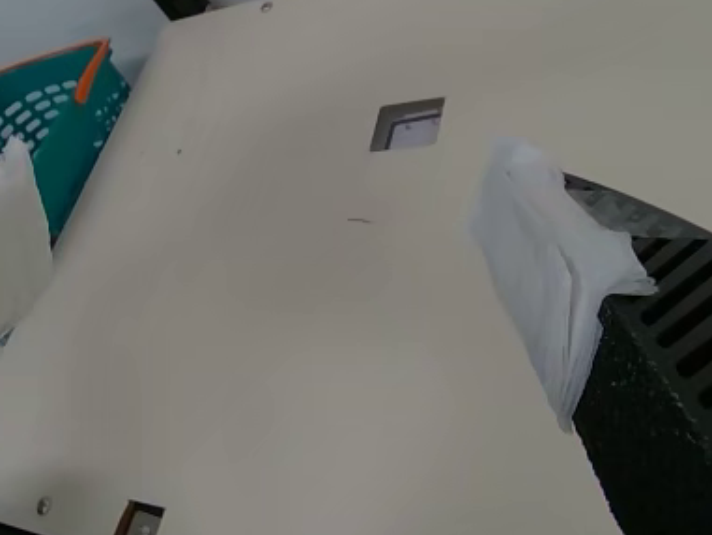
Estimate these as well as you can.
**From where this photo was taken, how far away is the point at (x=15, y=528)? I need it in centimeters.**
I'd say 59.8 cm.

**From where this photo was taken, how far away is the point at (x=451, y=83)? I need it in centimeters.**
I'd say 63.0 cm.

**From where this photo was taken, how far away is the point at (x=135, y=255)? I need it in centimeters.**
I'd say 70.3 cm.

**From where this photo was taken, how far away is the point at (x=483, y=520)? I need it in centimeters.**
I'd say 44.5 cm.

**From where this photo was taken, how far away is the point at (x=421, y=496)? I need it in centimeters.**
I'd say 46.8 cm.

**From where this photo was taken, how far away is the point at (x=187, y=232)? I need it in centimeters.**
I'd say 68.4 cm.

